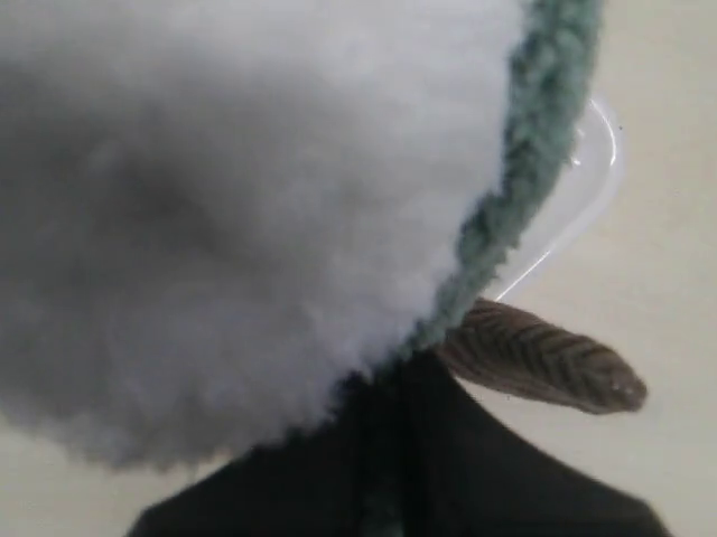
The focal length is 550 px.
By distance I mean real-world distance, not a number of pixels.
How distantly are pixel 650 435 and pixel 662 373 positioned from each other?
0.096 ft

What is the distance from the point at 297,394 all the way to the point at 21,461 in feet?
0.618

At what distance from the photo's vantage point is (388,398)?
9.9 cm

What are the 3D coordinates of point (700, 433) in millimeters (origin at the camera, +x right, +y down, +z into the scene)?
(159, 87, 259)

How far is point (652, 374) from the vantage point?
0.252m

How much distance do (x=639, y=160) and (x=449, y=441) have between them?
21.4cm

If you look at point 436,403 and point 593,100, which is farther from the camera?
point 593,100

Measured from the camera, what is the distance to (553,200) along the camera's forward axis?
0.782 feet

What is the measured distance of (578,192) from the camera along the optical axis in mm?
240

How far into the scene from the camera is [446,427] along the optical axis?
7.7 centimetres

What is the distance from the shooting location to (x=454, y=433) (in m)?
0.075

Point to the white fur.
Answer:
[224,200]

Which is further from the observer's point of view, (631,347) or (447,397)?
(631,347)

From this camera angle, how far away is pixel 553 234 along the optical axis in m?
0.240

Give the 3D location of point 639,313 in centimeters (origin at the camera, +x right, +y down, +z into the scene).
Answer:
(12.6, 3.0, 24.9)

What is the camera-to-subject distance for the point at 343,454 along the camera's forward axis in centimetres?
7.1

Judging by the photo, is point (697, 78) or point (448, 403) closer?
point (448, 403)

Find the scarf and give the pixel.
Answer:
(528, 145)
